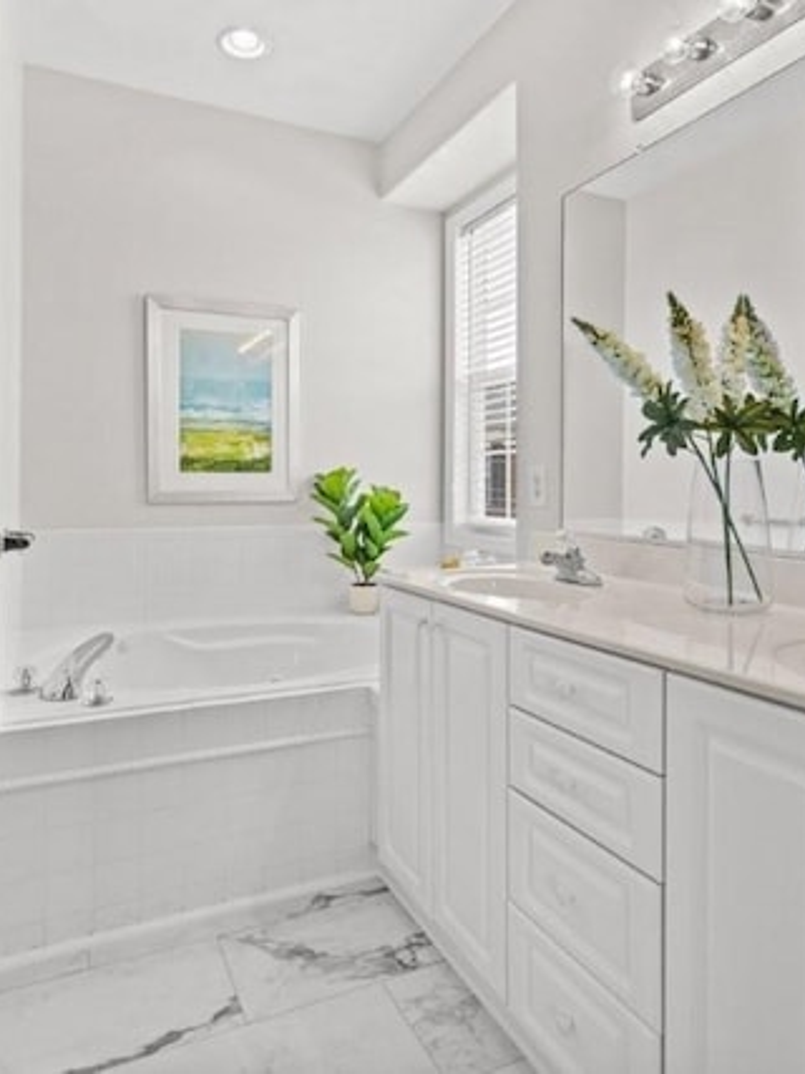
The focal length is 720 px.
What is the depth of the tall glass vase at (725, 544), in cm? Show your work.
Opposite edges: (730, 466), (730, 613)
True span ≈ 29.3 cm
Span in pixels = 613 - 466 = 147 px
Distance from the camera = focal length × true span / span in pixels = 720 × 29.3 / 147 = 143.5 cm
